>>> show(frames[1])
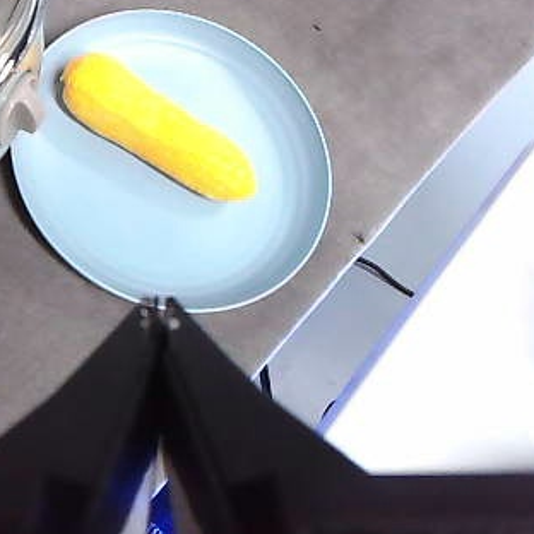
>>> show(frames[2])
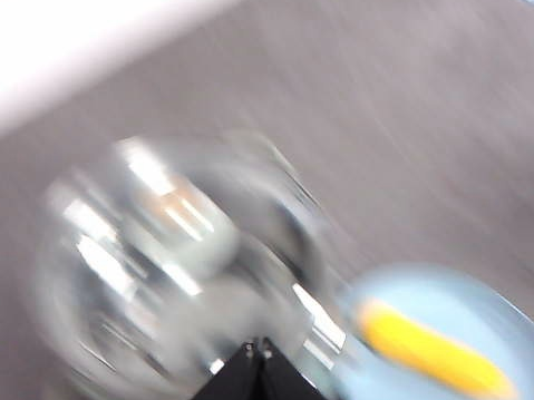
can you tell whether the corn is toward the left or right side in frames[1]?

Left.

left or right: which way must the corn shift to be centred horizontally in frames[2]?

Left.

